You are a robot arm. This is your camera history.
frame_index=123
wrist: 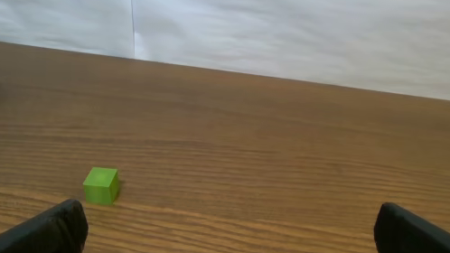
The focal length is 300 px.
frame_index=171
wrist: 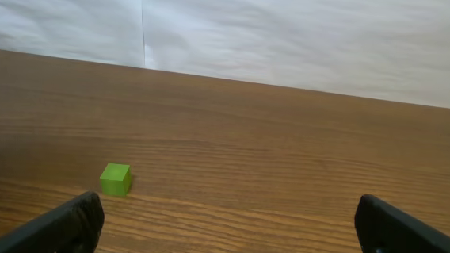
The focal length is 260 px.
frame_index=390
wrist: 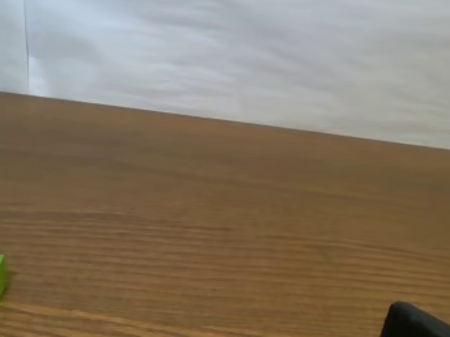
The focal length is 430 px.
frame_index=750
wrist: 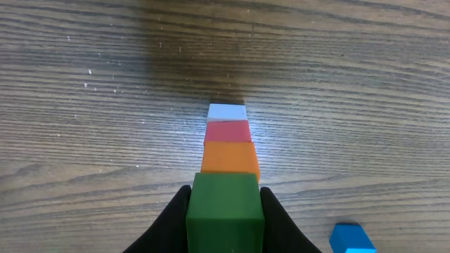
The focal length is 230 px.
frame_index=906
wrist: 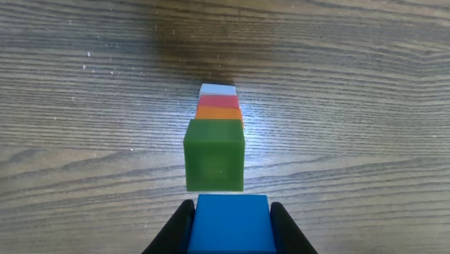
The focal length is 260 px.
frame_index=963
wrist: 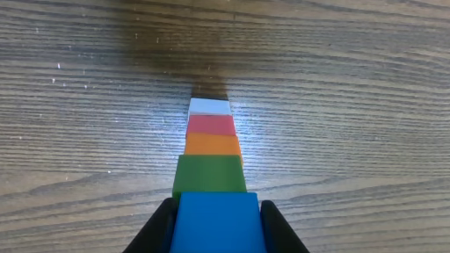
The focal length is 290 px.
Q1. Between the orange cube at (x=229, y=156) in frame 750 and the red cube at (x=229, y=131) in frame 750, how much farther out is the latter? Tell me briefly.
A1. The red cube at (x=229, y=131) in frame 750 sits 22 millimetres further back.

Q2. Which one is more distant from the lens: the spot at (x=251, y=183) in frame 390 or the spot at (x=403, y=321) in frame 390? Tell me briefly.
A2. The spot at (x=251, y=183) in frame 390 is the farther one.

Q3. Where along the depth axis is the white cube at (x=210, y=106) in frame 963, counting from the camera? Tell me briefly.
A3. Maybe 182 millimetres.

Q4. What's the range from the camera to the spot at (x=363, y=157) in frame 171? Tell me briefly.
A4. Its depth is about 420 millimetres.

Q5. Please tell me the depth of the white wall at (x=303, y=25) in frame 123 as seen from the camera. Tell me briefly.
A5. The white wall at (x=303, y=25) in frame 123 sits about 576 millimetres away.

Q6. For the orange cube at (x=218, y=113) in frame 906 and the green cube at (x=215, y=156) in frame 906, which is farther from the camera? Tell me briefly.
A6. The orange cube is further.

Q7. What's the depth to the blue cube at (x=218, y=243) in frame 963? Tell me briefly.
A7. It's about 74 millimetres away.

